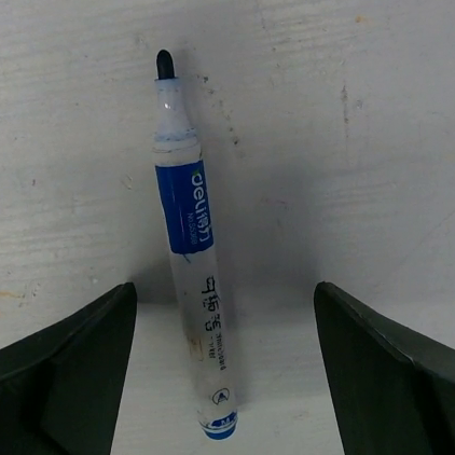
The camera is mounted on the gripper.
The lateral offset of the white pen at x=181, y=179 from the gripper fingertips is 0.5 in left.
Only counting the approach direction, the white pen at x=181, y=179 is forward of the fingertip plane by 0.3 in.
